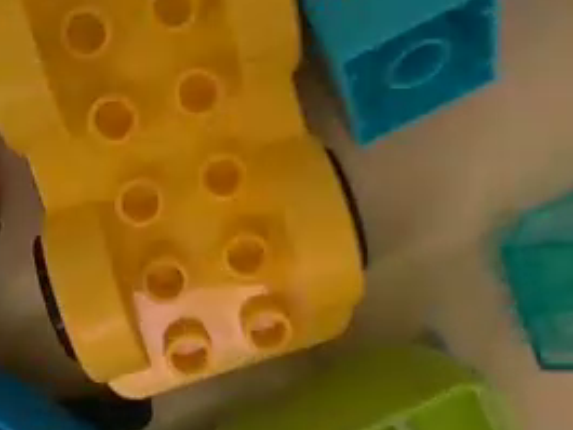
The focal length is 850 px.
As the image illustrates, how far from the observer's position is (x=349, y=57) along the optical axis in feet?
0.504

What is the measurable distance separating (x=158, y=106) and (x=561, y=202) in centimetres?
9.8

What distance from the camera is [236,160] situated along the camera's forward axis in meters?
0.157

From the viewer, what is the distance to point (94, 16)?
0.147 metres

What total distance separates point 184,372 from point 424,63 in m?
0.077

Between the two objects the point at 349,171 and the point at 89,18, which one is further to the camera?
the point at 349,171

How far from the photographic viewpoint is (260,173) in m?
0.159

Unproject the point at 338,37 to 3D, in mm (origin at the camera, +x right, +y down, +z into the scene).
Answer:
(9, -32, 155)

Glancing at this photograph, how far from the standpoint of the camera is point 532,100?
0.193 metres

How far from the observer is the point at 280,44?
0.150m

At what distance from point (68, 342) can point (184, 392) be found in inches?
1.83

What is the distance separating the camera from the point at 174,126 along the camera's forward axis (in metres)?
0.155

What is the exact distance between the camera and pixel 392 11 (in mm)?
155

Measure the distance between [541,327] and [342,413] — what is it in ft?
0.187

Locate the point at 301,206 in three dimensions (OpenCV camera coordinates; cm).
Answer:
(0.2, -0.2, 15.6)

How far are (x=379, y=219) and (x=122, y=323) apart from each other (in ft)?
0.223

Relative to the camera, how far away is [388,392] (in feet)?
0.563

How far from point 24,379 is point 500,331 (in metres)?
0.113

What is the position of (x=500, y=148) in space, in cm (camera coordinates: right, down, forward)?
(4.7, -1.5, 19.5)

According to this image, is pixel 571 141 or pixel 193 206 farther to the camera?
pixel 571 141

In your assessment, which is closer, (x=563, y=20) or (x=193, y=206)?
(x=193, y=206)
